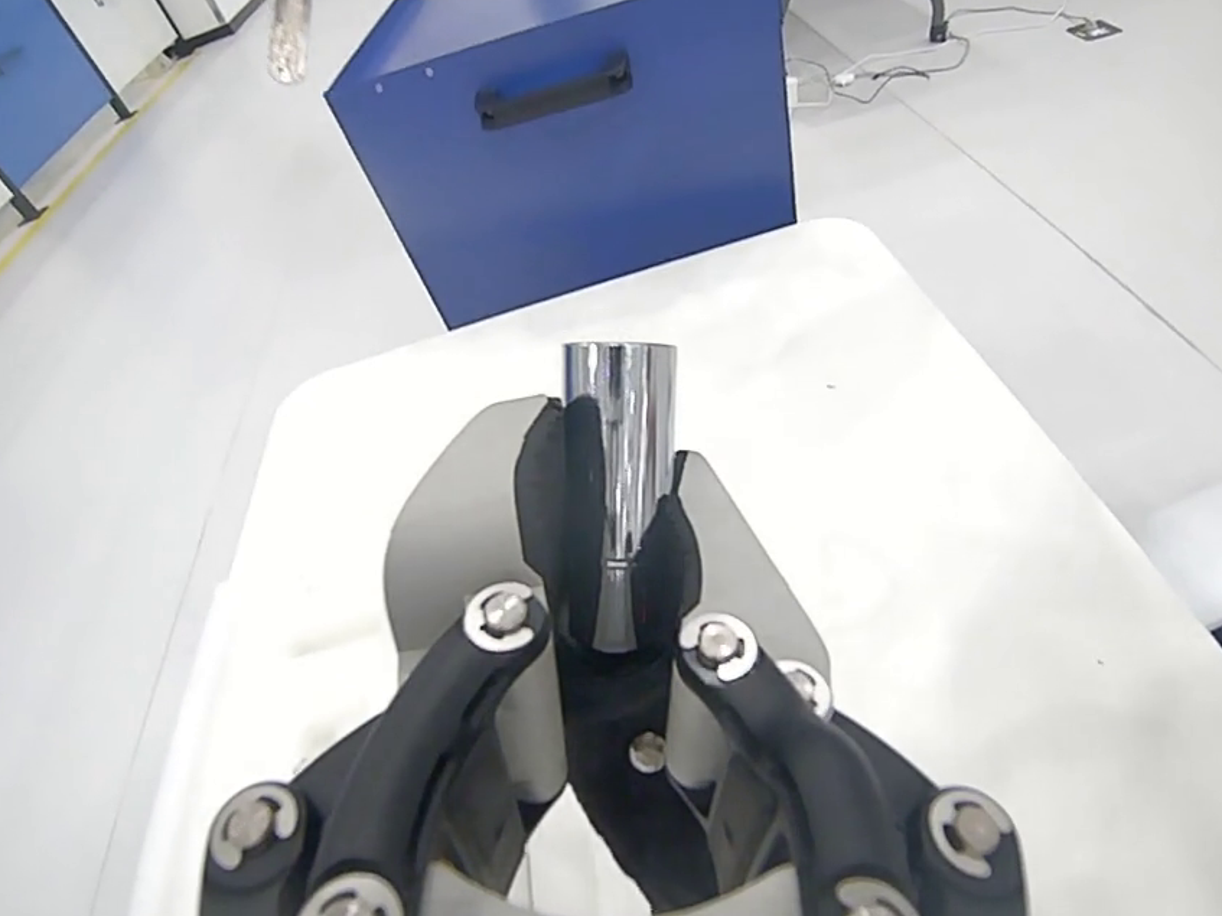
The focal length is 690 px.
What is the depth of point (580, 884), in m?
0.334
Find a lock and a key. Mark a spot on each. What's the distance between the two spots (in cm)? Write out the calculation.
Lock: pixel (619, 433), depth ~ 11.1 cm
Key: pixel (295, 13), depth ~ 14.0 cm
Difference across the image ~ 11.3 cm
Depth difference = 14.0 - 11.1 = 2.9 cm
Straight-line distance = sqrt(difference across the image**2 + depth difference**2) = sqrt(11.3**2 + 2.9**2) = 11.7 cm
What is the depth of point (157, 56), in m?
5.172
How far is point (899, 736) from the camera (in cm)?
34.3
